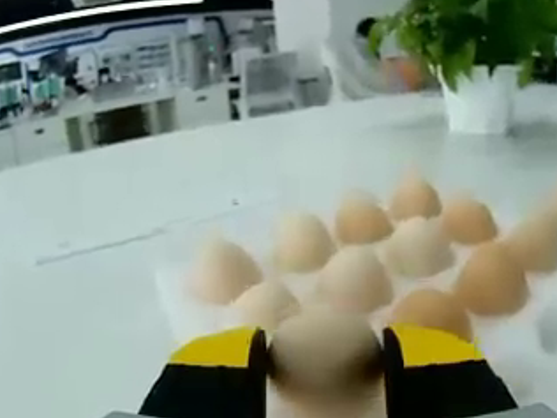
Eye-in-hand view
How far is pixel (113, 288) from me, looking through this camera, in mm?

282 millimeters

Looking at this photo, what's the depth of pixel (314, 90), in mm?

2984 millimeters

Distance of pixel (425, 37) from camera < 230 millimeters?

no

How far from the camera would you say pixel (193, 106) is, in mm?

2588 millimeters

